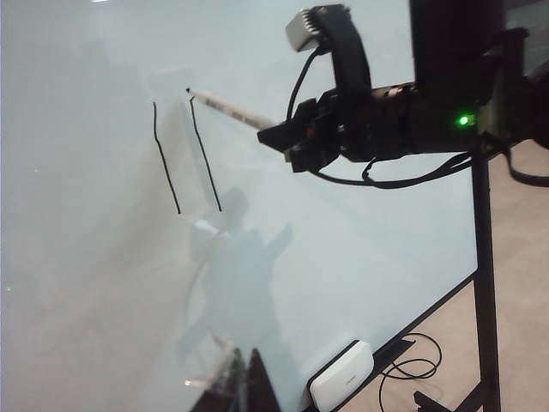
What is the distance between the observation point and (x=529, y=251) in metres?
2.055

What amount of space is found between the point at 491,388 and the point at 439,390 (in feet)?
1.421

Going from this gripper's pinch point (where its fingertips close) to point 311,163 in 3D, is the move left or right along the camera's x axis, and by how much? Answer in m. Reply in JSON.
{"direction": "right", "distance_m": 0.032}

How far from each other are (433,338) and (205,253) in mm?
1459

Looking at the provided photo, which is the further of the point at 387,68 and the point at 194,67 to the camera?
the point at 387,68

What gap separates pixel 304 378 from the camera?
62.3 cm

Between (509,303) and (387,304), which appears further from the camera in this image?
(509,303)

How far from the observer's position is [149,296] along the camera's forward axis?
45.7cm

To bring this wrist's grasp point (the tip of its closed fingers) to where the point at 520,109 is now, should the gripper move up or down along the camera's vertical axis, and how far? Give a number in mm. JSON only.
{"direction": "up", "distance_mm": 102}

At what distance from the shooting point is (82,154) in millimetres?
393

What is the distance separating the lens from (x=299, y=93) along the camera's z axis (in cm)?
53.1

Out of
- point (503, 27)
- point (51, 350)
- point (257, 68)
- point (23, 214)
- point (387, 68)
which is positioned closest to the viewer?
point (503, 27)

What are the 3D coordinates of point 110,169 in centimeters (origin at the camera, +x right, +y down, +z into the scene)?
(-18.0, -3.9, 41.0)

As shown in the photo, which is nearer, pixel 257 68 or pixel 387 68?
pixel 257 68

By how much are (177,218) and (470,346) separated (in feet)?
4.936

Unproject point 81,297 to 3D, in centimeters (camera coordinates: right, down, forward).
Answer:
(-21.2, 9.6, 41.4)

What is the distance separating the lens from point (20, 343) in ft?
1.271

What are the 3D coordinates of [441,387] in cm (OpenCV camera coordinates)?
(57.6, 65.3, 141.5)

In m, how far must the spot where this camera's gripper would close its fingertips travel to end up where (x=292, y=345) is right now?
0.534

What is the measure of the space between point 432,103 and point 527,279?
194.2 cm

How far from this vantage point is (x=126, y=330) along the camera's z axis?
0.448 metres

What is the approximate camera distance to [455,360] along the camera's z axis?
4.967 ft

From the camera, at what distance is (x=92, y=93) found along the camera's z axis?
15.28 inches

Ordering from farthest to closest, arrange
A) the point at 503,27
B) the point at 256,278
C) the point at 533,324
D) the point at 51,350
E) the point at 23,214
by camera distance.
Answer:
the point at 533,324, the point at 256,278, the point at 51,350, the point at 23,214, the point at 503,27

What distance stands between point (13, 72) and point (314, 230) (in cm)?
40.7

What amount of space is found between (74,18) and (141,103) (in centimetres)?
9.5

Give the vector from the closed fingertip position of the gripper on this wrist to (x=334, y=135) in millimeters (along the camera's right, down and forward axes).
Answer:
(52, -98, 228)
